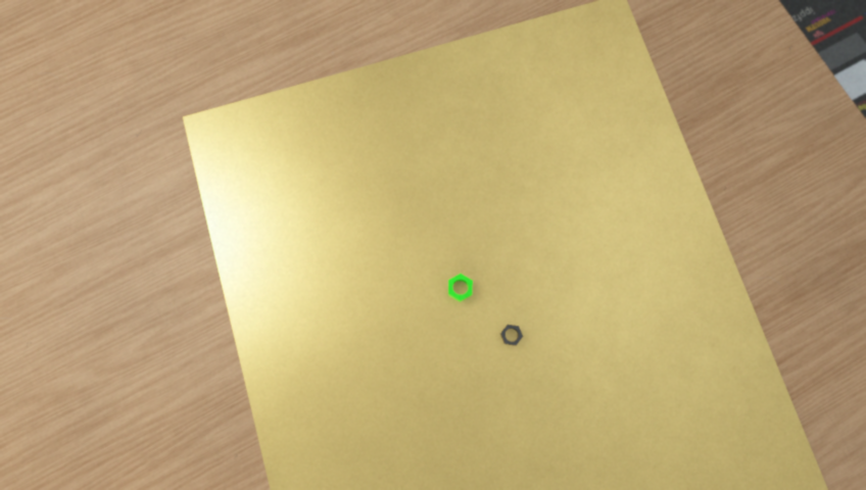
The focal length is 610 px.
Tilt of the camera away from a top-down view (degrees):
12
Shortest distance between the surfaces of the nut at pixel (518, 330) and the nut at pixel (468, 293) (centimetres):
3.0
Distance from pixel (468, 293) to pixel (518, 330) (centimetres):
4.1
